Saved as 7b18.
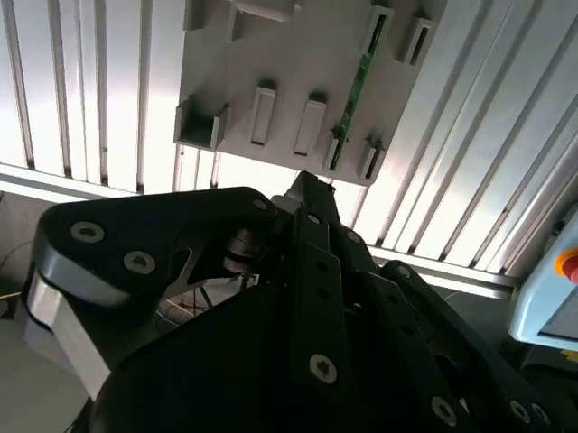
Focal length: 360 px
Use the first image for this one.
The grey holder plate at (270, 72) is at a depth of 32.1 centimetres.
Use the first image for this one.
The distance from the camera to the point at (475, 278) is 43.9 centimetres.
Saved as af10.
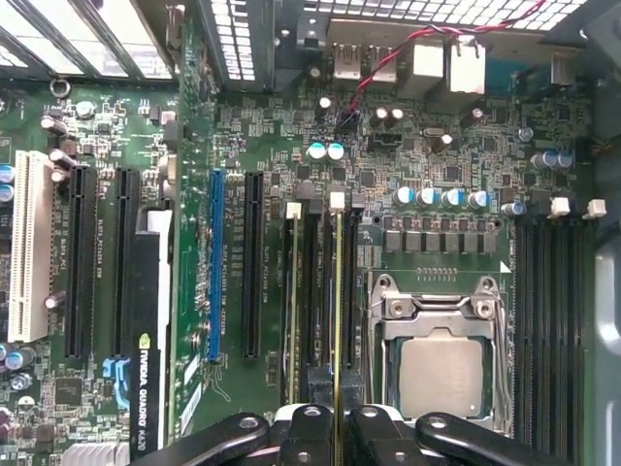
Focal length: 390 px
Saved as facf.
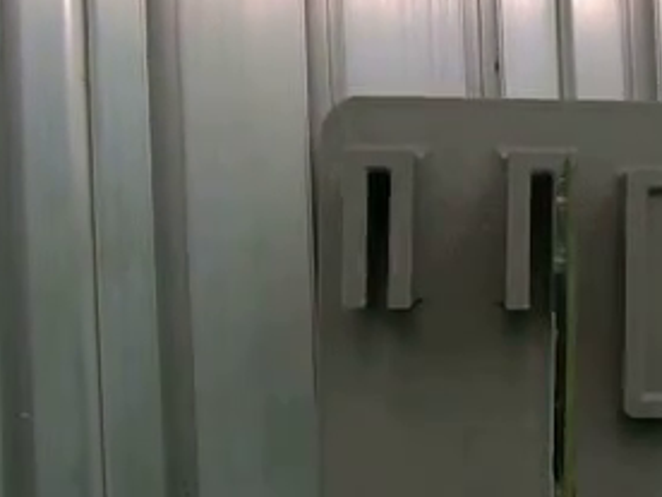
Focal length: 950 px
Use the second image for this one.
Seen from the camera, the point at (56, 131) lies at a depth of 18.1 centimetres.
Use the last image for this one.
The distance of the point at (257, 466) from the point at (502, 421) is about 6.2 centimetres.
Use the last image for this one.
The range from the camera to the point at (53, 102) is 25.1 centimetres.
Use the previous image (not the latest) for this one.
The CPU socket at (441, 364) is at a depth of 19.4 centimetres.
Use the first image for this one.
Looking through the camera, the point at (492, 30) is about 30.3 centimetres away.
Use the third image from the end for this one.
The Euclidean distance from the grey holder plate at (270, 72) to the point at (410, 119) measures 14.0 centimetres.
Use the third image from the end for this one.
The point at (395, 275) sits 12.3 centimetres from the camera.
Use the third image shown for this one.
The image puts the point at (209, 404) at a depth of 24.6 centimetres.
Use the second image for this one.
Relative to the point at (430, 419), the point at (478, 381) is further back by 8.7 centimetres.
